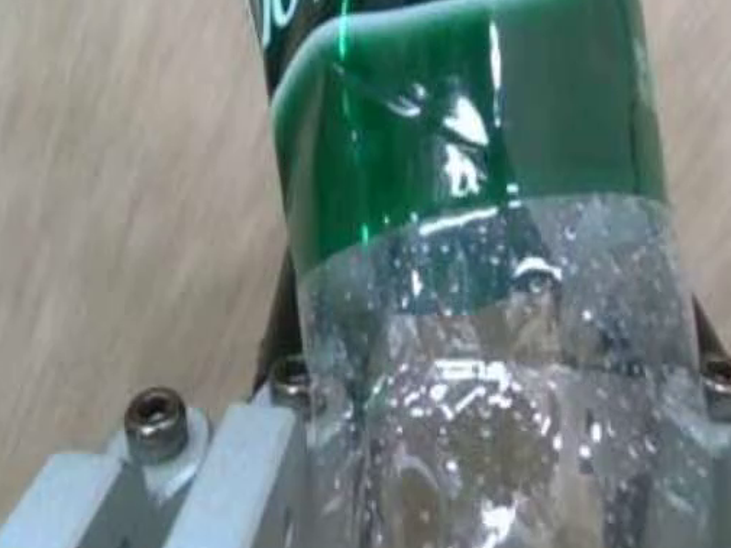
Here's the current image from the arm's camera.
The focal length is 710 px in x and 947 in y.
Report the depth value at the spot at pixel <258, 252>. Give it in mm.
Its depth is about 183 mm.
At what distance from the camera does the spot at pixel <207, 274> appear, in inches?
Around 7.1 in.
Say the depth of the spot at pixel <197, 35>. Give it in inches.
It's roughly 7.9 in from the lens.
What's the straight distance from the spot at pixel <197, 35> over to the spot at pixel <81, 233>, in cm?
Best guess: 5.4 cm.
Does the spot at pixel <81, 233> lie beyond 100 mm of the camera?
Yes.
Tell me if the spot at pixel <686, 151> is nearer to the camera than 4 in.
No.
